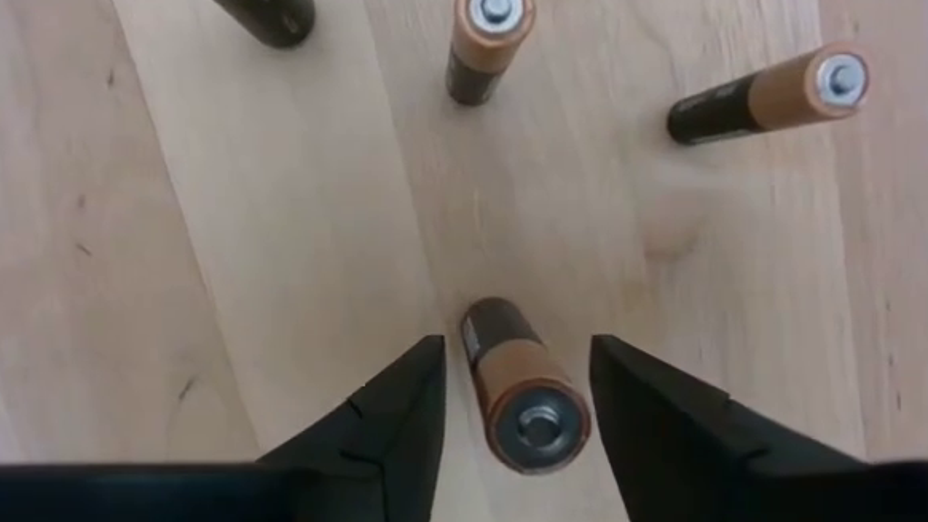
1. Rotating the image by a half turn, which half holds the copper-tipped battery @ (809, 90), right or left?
left
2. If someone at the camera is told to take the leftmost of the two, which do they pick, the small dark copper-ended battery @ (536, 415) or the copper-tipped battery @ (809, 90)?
the small dark copper-ended battery
